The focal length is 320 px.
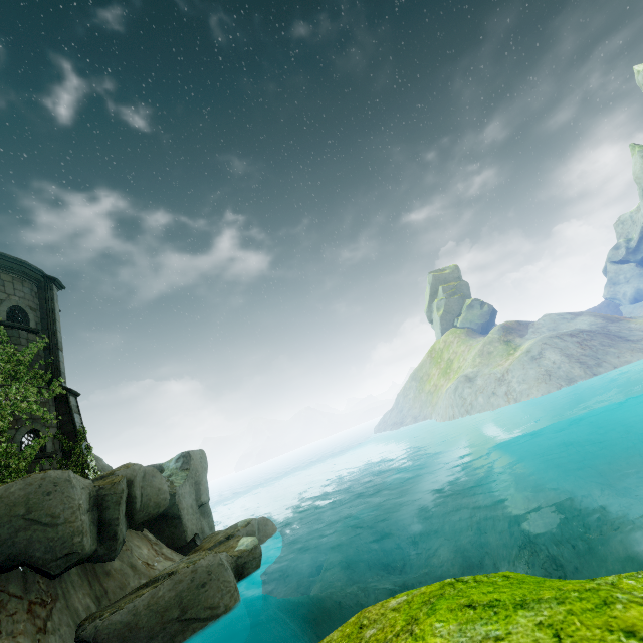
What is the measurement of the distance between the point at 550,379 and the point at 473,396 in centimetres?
739

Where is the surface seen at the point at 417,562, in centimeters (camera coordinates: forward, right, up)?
(2383, 711, -1783)

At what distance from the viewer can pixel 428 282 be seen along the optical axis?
2638 inches

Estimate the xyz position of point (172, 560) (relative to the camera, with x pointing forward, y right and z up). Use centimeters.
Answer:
(1208, -561, -896)

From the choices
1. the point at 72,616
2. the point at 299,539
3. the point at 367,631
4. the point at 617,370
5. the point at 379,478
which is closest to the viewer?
the point at 367,631

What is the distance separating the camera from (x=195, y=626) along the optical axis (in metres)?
8.54

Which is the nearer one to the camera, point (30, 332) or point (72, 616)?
point (72, 616)

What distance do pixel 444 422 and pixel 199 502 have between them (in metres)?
28.5

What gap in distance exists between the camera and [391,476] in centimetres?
3869

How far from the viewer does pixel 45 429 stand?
1184 cm

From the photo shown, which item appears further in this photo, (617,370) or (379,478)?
(379,478)

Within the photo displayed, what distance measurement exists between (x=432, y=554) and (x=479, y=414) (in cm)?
1377

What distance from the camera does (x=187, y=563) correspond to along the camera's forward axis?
30.3ft

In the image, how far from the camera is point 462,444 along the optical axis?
31312 millimetres

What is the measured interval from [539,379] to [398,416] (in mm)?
32748

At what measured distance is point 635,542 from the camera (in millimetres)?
15133

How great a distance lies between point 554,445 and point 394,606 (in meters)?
27.1

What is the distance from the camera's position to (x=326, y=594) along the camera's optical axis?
18516mm

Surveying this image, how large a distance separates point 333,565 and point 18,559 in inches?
861

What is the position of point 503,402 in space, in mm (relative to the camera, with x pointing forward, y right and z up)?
(29859, 16936, -7511)

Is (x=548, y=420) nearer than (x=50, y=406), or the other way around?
(x=50, y=406)

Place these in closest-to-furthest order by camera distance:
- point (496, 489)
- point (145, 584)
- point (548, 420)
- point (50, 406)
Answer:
1. point (145, 584)
2. point (50, 406)
3. point (496, 489)
4. point (548, 420)

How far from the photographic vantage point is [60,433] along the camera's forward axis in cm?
1291
